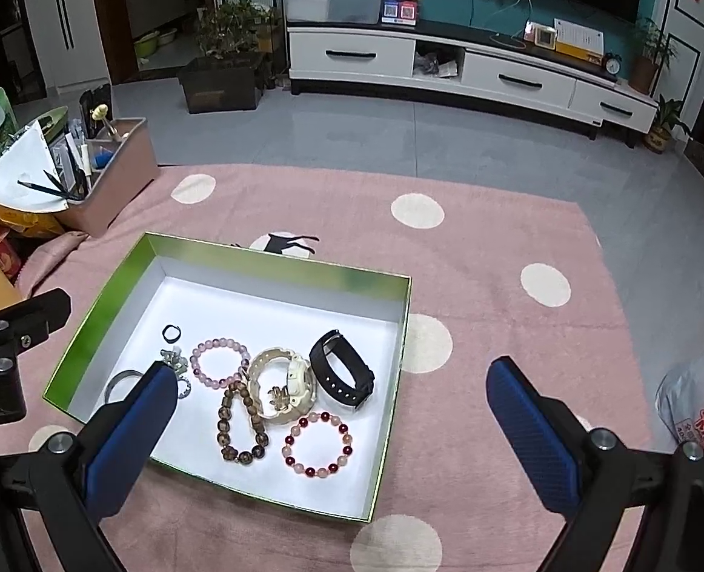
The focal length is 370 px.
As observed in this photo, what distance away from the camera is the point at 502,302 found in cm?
39.9

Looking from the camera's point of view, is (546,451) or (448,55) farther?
(448,55)

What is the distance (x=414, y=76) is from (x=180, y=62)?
1.819 m

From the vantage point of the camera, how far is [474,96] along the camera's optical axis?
157.8cm

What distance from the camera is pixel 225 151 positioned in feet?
4.497

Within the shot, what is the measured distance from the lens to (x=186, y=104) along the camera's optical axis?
1.676m

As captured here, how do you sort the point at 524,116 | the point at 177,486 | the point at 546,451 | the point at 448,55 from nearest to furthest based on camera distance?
the point at 546,451 → the point at 177,486 → the point at 448,55 → the point at 524,116

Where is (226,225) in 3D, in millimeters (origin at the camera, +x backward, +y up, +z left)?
(-461, 77, 163)

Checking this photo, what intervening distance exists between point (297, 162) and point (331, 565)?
1.304m

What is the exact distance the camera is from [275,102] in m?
1.659

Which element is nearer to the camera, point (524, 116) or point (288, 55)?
point (288, 55)

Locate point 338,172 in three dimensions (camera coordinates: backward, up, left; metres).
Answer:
(-0.530, 0.165, 0.019)

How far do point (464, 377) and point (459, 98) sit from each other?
1718 millimetres

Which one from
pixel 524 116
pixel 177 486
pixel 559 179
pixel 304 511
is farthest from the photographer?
pixel 524 116

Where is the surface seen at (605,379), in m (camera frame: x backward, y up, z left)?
(-0.334, -0.108, -0.280)

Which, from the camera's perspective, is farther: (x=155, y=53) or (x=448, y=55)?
(x=155, y=53)

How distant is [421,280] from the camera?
41.5 cm

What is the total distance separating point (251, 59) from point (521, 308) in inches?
66.88

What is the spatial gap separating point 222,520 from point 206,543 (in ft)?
0.086

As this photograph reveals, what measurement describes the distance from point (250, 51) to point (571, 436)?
80.24 inches

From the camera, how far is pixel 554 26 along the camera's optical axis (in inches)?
55.60

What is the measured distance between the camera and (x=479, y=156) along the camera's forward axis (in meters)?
1.418

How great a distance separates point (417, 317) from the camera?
0.383 meters
